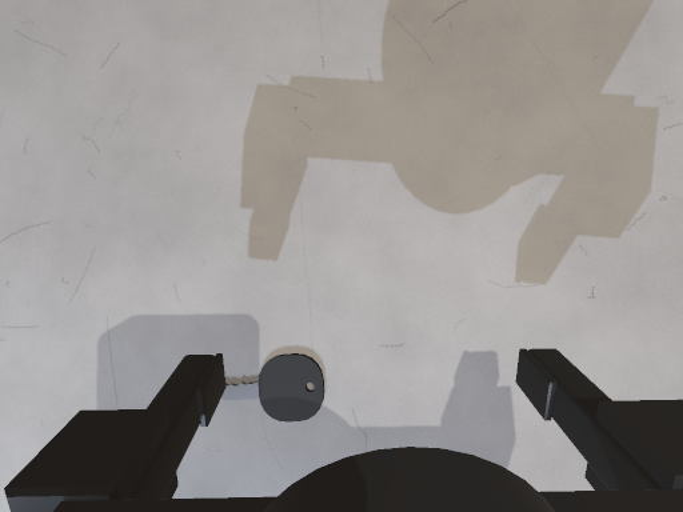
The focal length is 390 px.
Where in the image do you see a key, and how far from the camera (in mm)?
[284,388], 166 mm

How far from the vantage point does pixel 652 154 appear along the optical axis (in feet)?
0.52

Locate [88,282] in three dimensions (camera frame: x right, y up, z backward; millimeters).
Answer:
(-115, -12, -179)

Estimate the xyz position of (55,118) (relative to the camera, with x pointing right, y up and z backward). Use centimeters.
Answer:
(-13.4, 6.4, -18.3)

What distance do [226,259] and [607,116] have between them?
0.561 ft

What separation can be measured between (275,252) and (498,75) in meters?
0.12

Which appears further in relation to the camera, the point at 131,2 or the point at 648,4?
the point at 131,2

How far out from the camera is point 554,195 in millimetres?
162

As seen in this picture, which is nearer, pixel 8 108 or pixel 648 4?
pixel 648 4

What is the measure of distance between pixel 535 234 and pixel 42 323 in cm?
22.2

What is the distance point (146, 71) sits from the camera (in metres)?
0.18

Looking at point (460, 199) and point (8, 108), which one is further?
point (8, 108)

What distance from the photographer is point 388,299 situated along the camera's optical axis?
0.545 feet

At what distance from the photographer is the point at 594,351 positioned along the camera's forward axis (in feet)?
0.52

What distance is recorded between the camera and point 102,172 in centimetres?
18.0

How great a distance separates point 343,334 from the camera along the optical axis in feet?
0.55

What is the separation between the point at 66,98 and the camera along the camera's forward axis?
183mm

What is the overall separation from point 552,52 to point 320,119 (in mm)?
101
